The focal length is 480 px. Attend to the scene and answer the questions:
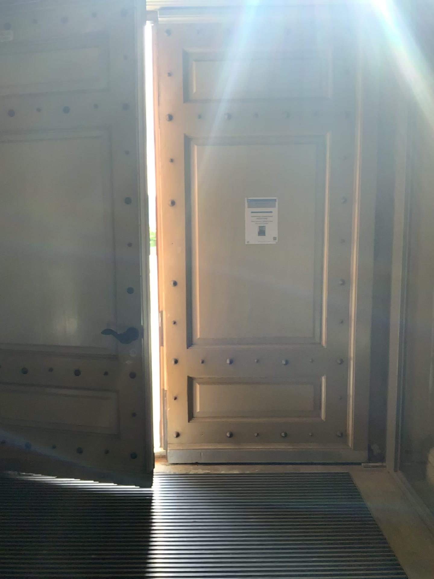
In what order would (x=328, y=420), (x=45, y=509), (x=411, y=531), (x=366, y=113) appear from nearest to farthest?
(x=411, y=531) → (x=45, y=509) → (x=366, y=113) → (x=328, y=420)

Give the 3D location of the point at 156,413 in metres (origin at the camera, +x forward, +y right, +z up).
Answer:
(3.36, -0.42, -0.91)

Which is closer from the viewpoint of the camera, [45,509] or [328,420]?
[45,509]

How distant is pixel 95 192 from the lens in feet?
9.37

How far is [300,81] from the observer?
3016 millimetres

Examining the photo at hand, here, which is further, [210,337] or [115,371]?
[210,337]

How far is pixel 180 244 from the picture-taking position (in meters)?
3.16

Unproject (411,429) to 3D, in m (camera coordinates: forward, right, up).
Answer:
(3.07, 1.24, -0.93)

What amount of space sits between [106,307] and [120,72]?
1.36 m

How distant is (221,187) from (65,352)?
1.43m

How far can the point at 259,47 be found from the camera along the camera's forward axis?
9.84 ft

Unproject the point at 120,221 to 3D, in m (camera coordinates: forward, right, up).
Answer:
(2.83, -0.56, 0.36)

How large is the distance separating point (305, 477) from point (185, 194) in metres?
1.96

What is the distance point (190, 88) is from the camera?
3039mm

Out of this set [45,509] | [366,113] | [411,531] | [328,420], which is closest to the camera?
[411,531]

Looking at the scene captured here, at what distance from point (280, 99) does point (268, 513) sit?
2.45 metres

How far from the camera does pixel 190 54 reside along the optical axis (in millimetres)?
3016

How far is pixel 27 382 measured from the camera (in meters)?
3.12

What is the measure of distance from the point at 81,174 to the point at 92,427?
1.56 m

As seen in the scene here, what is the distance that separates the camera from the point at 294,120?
304cm

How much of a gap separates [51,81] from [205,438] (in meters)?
2.45

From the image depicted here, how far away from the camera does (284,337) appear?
3205 mm
